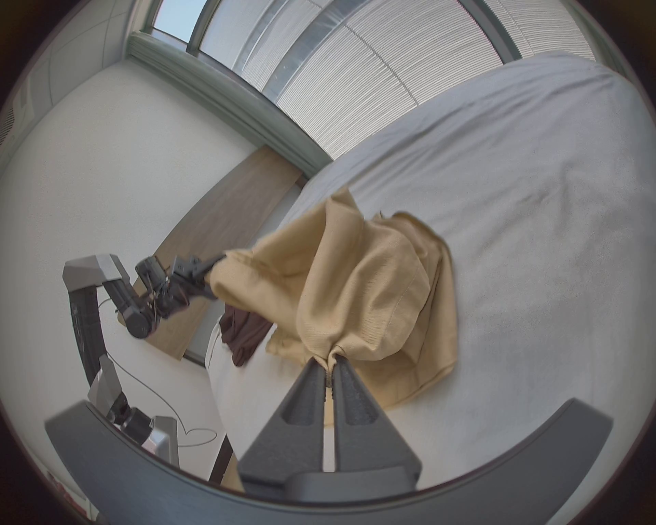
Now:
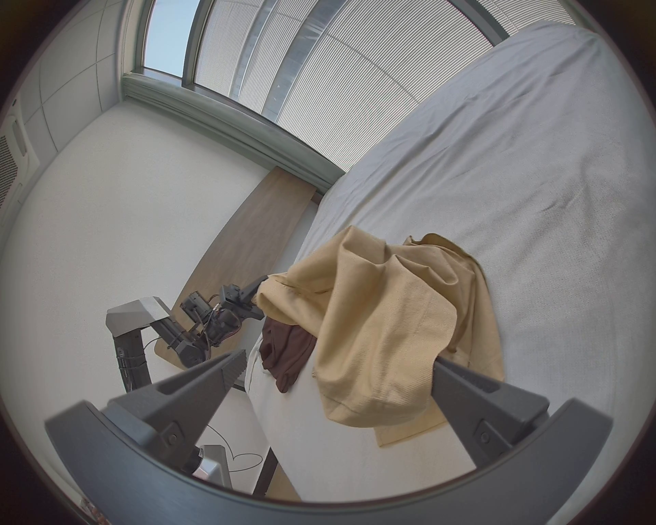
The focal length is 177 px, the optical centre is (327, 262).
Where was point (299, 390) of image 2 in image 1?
[253, 364]
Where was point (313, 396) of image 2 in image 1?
[265, 371]
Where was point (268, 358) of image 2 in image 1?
[227, 332]
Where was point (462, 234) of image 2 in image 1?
[431, 219]
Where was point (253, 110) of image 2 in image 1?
[254, 86]
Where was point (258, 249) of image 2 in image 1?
[234, 224]
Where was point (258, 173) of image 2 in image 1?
[245, 148]
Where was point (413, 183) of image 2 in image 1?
[394, 173]
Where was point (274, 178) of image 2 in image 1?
[261, 156]
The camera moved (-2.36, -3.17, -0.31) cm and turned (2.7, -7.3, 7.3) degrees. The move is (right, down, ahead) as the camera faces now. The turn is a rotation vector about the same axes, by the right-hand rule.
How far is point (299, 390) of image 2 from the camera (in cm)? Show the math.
Match in image 1: (253, 364)
Lens distortion: too large to triangulate
Depth by eye ≈ 35.5 cm
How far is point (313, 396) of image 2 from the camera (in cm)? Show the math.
Match in image 1: (265, 371)
Lens distortion: too large to triangulate
Depth by eye ≈ 30.7 cm
